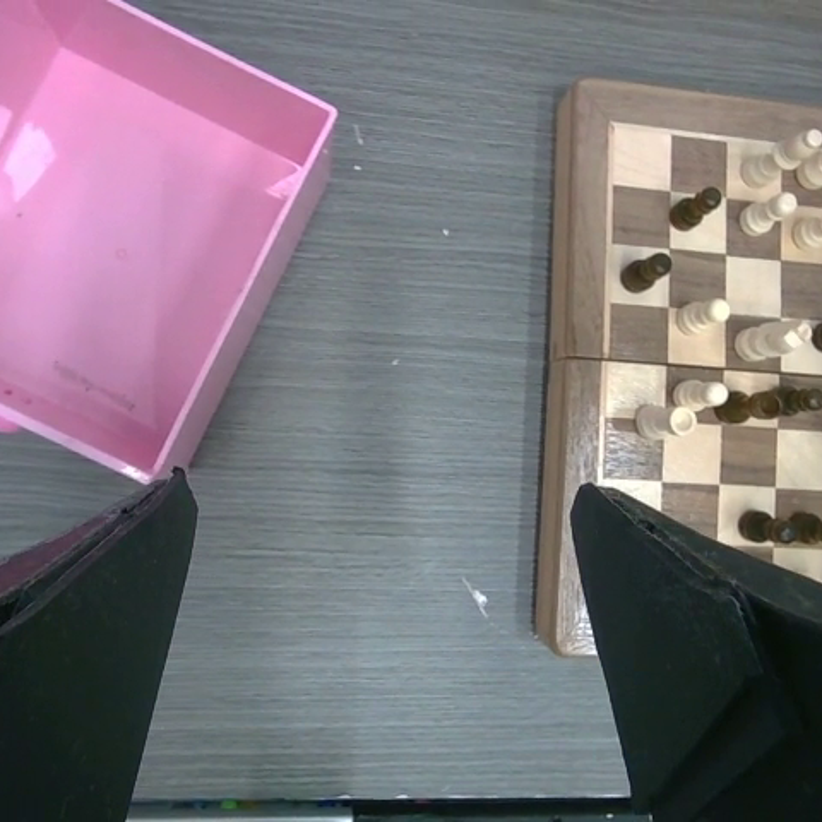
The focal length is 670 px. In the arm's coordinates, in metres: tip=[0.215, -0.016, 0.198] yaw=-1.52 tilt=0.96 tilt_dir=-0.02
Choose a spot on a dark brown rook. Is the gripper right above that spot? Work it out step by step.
Dark brown rook: at (646, 273)
Spot straight below the gripper: (349, 482)
Gap right in the picture ≈ 0.135 m
Gap up in the picture ≈ 0.097 m
Picture right, in the arm's axes = (cos(yaw), sin(yaw)) = (cos(-1.52), sin(-1.52)) = (0.051, -0.999)
Picture up, in the arm's axes = (-sin(yaw), cos(yaw)) = (0.999, 0.051)
Move = gap right × picture right + gap up × picture up = 0.135 × (0.051, -0.999) + 0.097 × (0.999, 0.051) = (0.104, -0.130) m
Goal = tip + move = (0.215, -0.016) + (0.104, -0.130) = (0.319, -0.146) m
Length of the move = √(0.104² + (-0.130)²) = 0.166 m
Lined up (within 0.02 m)? 0.166 ≥ 0.02, so no
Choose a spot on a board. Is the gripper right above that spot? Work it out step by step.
Board: at (637, 146)
Spot straight below the gripper: (349, 482)
Gap right in the picture ≈ 0.142 m
Gap up in the picture ≈ 0.168 m
Picture right, in the arm's axes = (cos(yaw), sin(yaw)) = (cos(-1.52), sin(-1.52)) = (0.051, -0.999)
Picture up, in the arm's axes = (-sin(yaw), cos(yaw)) = (0.999, 0.051)
Move = gap right × picture right + gap up × picture up = 0.142 × (0.051, -0.999) + 0.168 × (0.999, 0.051) = (0.175, -0.133) m
Goal = tip + move = (0.215, -0.016) + (0.175, -0.133) = (0.390, -0.149) m
Length of the move = √(0.175² + (-0.133)²) = 0.220 m
Lined up (within 0.02 m)? 0.220 ≥ 0.02, so no
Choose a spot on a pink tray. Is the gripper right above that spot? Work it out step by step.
Pink tray: at (86, 189)
Spot straight below the gripper: (349, 482)
Gap right in the picture ≈ -0.128 m
Gap up in the picture ≈ 0.141 m
Picture right, in the arm's axes = (cos(yaw), sin(yaw)) = (cos(-1.52), sin(-1.52)) = (0.051, -0.999)
Picture up, in the arm's axes = (-sin(yaw), cos(yaw)) = (0.999, 0.051)
Move = gap right × picture right + gap up × picture up = -0.128 × (0.051, -0.999) + 0.141 × (0.999, 0.051) = (0.134, 0.135) m
Goal = tip + move = (0.215, -0.016) + (0.134, 0.135) = (0.349, 0.119) m
Length of the move = √(0.134² + 0.135²) = 0.190 m
Lined up (within 0.02 m)? 0.190 ≥ 0.02, so no
